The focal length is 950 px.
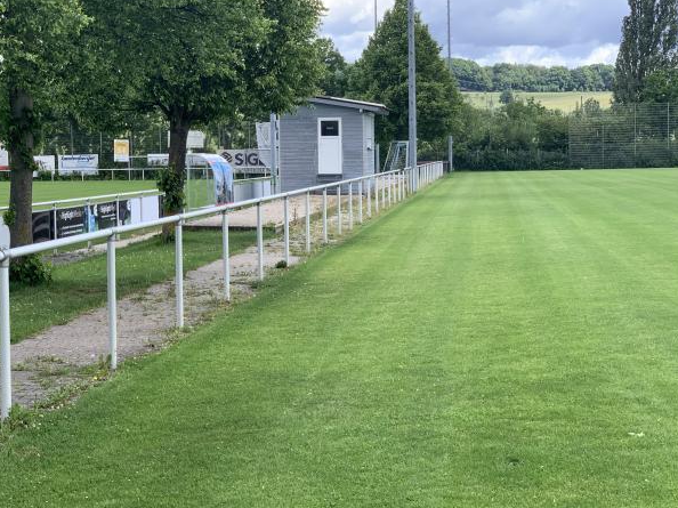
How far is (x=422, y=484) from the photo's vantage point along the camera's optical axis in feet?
15.5

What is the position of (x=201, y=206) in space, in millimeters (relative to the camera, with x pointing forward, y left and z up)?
(26655, 3861, 1346)

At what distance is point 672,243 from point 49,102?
10.1 m

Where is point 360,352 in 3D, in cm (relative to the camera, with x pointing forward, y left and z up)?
(790, -18, -82)

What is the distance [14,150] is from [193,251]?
501cm

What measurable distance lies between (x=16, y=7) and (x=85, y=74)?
2.51 meters

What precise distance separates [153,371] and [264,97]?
1249 centimetres

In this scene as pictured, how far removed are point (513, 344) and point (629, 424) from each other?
240 cm

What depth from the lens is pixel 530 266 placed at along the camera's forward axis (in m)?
13.2

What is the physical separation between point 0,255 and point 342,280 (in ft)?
24.1

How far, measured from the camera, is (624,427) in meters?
5.59

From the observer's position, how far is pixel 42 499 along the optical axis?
4653mm

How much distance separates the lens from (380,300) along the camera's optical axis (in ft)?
34.9

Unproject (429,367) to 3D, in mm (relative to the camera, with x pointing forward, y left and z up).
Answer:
(7243, -692, -862)

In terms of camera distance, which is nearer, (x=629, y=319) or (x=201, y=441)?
(x=201, y=441)

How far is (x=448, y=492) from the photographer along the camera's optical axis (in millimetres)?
4630

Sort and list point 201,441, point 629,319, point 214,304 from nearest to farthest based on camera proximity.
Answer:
point 201,441, point 629,319, point 214,304

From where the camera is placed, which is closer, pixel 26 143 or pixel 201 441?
pixel 201 441

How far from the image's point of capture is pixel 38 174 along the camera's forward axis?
205 feet

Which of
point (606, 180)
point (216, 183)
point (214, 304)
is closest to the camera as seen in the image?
point (214, 304)

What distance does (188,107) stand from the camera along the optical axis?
18.9 metres

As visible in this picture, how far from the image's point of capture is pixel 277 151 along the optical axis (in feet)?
130
